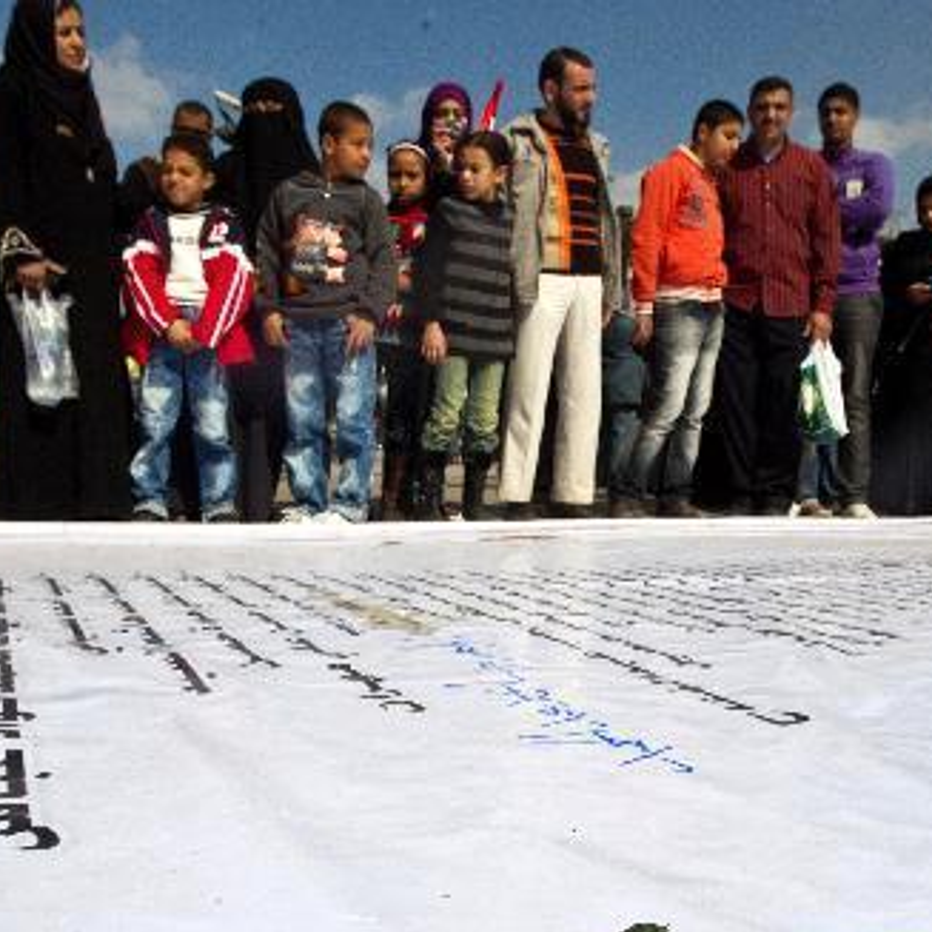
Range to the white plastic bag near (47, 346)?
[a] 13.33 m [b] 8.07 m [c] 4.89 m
[c]
